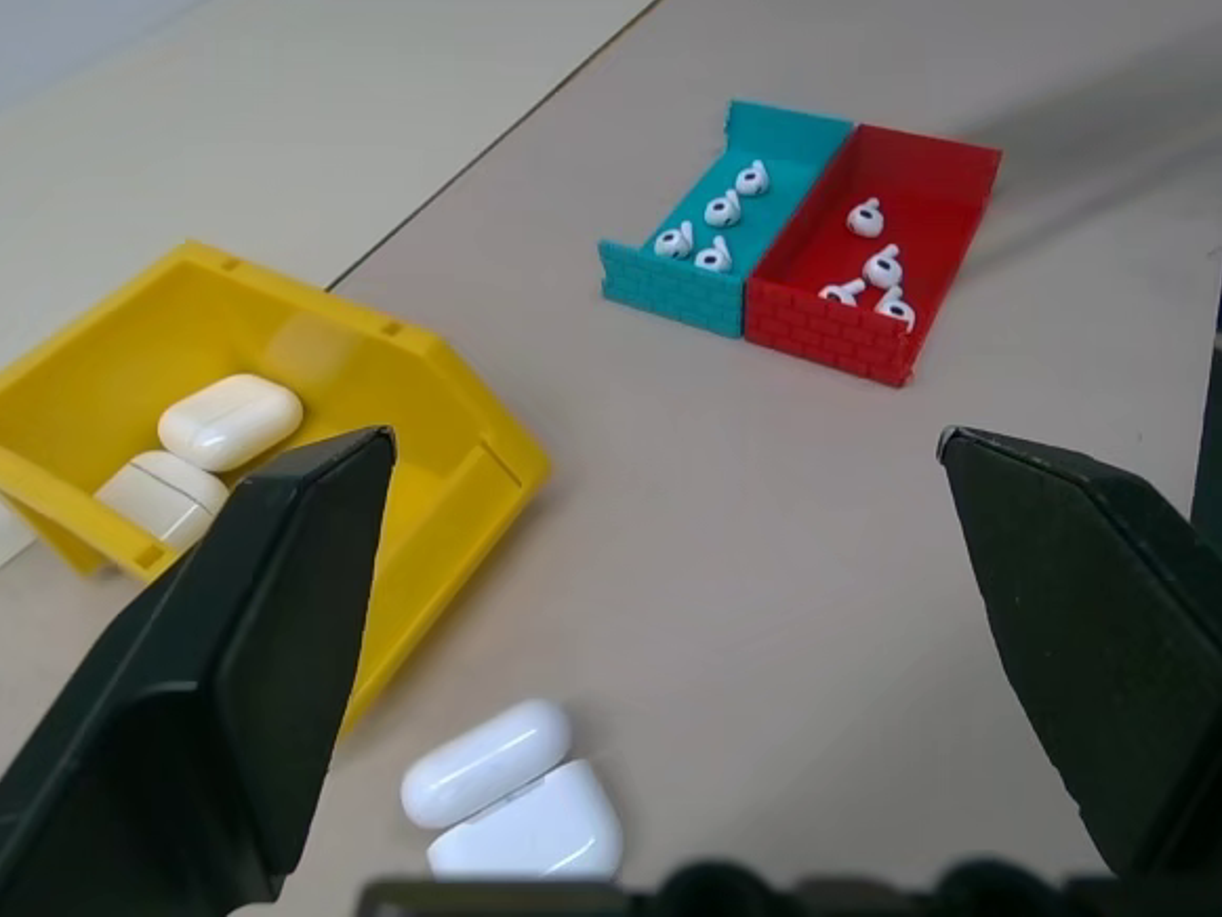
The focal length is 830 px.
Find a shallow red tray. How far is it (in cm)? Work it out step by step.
Position in the image: (928, 181)
Edges: (797, 210), (952, 281)
Apparent size = sqrt((952 - 797)^2 + (281 - 210)^2) = 170 px
True size ≈ 7.5 cm
Depth = focal length * true size / apparent size = 830 * 7.5 / 170 = 36.6 cm
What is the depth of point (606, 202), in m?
0.430
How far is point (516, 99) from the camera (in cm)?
51.5
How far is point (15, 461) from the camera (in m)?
0.243
